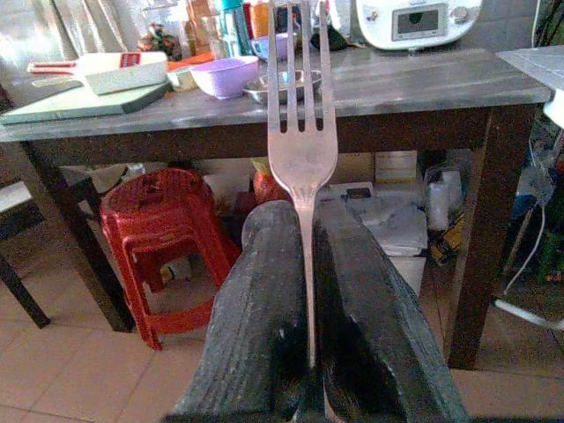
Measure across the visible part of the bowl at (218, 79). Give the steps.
Actual size ≈ 12.2 cm
Edge pixels: (196, 82), (257, 74)
Size in the image = √((257 − 196)² + (82 − 74)²) = 62 px
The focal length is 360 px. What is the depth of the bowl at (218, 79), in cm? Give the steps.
Distance from the camera = focal length × actual size / size in the image = 360 × 12.2 / 62 = 70.8 cm
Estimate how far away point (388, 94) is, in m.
0.591
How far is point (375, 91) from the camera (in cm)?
62.2
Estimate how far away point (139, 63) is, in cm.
88.9
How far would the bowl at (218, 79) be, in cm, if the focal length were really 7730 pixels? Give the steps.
Distance from the camera = focal length × actual size / size in the image = 7730 × 12.2 / 62 = 1521.1 cm
